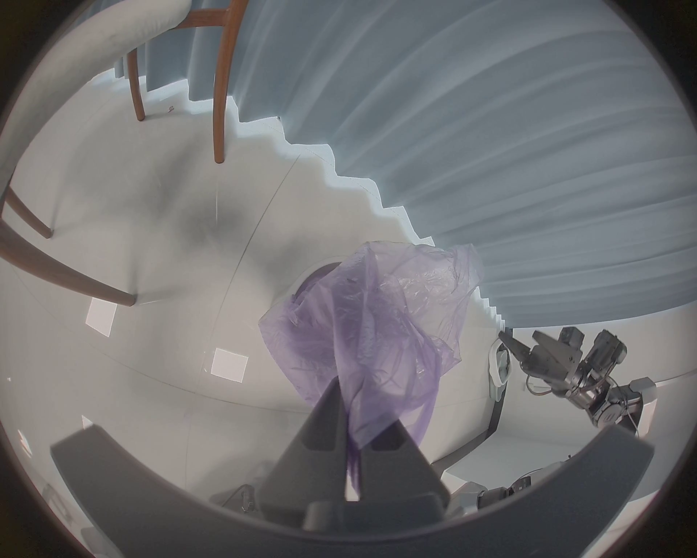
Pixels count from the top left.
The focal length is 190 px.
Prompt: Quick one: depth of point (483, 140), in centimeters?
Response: 35.4 centimeters.

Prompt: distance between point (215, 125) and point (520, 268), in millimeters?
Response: 1287 millimeters.

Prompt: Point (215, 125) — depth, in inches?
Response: 11.3 inches.

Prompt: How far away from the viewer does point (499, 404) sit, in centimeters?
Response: 128.0 centimeters.

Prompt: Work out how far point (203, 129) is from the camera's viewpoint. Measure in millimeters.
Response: 372 millimeters.

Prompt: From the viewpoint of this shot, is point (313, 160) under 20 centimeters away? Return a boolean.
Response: False

